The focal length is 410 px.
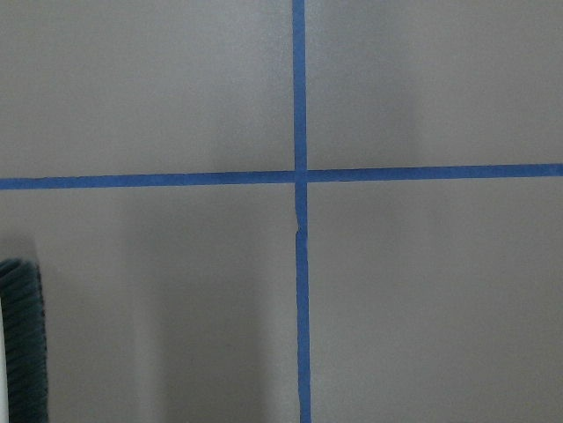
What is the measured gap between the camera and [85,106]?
1.135ft

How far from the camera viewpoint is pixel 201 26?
34.0 centimetres

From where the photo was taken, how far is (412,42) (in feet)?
1.081

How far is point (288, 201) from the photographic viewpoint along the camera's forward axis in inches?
13.19

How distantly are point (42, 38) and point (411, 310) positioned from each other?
15.20 inches

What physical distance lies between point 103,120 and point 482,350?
0.364 meters

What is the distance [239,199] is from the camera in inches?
13.29

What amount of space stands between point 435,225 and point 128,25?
0.304 metres

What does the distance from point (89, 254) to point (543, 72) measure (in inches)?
15.76

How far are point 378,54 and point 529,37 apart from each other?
12.0 cm

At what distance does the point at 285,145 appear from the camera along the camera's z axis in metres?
0.335

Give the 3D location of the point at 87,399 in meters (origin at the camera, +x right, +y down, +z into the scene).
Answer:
(-0.165, 0.160, 0.344)

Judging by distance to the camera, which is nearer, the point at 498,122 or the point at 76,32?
the point at 498,122

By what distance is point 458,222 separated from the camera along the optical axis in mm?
326

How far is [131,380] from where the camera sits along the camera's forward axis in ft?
1.121

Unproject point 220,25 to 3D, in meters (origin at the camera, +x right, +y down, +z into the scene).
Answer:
(-0.052, -0.154, 0.339)

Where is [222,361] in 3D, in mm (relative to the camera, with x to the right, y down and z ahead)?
(-50, 126, 337)

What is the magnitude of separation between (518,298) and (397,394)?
12.3 cm

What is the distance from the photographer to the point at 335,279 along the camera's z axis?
33.2cm

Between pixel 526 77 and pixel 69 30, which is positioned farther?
pixel 69 30
